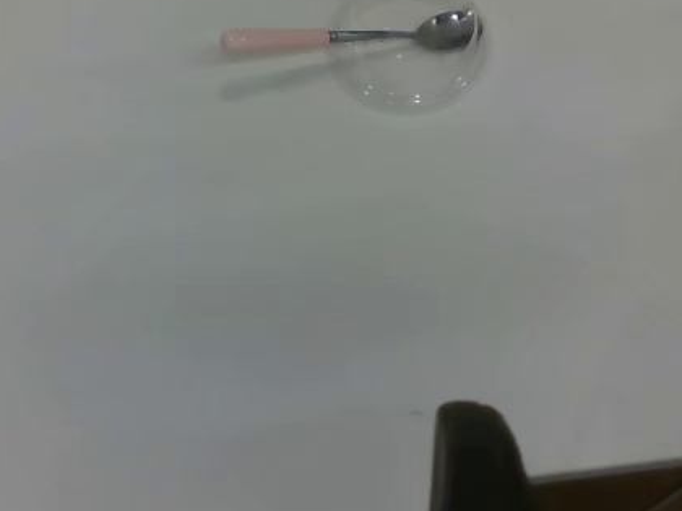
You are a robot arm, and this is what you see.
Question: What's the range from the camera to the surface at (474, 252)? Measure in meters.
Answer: Approx. 0.502 m

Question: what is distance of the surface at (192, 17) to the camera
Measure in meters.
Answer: Approx. 0.572 m

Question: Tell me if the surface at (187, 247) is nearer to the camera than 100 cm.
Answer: Yes

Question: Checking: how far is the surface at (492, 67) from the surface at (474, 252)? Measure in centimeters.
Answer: Approx. 11.4 cm

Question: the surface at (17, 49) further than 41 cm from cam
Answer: Yes

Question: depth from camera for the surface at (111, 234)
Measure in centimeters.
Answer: Approx. 51.1 cm

